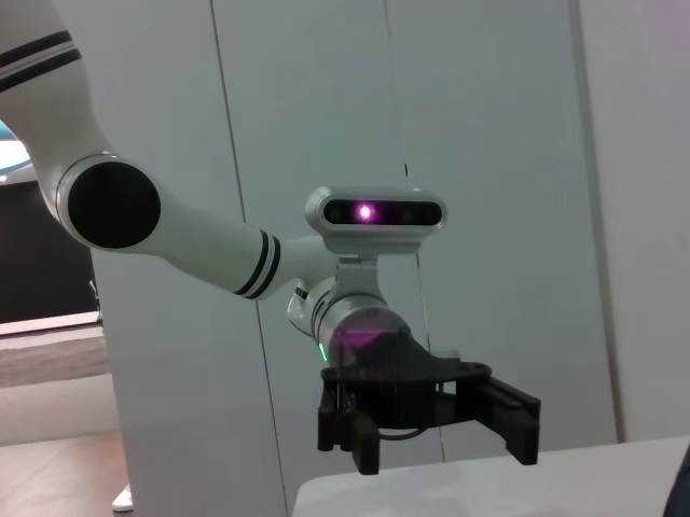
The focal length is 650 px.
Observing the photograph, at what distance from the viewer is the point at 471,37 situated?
1405 mm

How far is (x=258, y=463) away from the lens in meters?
1.571

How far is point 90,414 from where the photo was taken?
3642 millimetres

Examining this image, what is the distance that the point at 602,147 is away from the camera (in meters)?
1.334

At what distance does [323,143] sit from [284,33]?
0.258 m

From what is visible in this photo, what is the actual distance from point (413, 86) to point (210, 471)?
1.019 m

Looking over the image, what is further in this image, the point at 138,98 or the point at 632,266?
the point at 138,98

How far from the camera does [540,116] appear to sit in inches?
54.91

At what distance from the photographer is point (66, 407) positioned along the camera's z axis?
12.217 feet

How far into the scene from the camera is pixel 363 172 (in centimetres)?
146.9

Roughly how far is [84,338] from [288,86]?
3567mm

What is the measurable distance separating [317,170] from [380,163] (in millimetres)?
144

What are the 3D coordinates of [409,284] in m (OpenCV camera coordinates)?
(0.128, 0.054, 1.474)

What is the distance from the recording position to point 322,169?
4.866ft

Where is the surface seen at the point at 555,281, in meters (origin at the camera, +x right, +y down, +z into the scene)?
(0.440, 0.045, 1.418)

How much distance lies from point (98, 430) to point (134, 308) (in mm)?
2246

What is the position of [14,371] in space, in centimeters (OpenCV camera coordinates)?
(-211.0, 68.9, 411.9)

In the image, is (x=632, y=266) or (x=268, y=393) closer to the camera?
(x=632, y=266)

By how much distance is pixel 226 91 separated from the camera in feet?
4.920

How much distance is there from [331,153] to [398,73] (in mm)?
227

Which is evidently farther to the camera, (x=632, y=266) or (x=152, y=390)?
(x=152, y=390)
